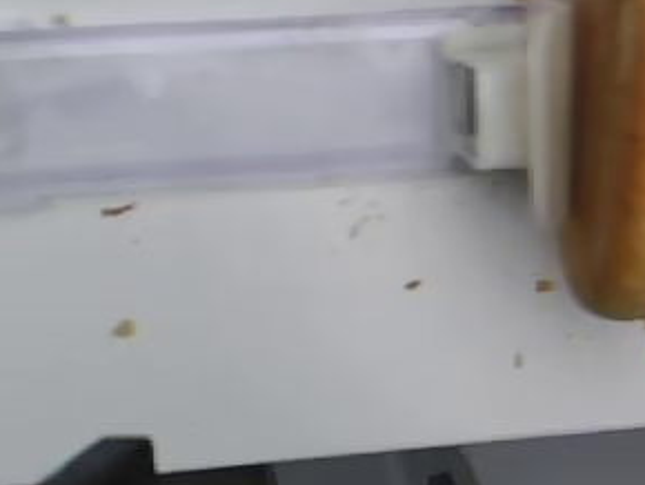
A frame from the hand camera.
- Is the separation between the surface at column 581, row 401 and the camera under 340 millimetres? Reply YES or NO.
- YES
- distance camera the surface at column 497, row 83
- 194 millimetres
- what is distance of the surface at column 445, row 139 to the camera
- 242 millimetres
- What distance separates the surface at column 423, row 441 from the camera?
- 263 millimetres
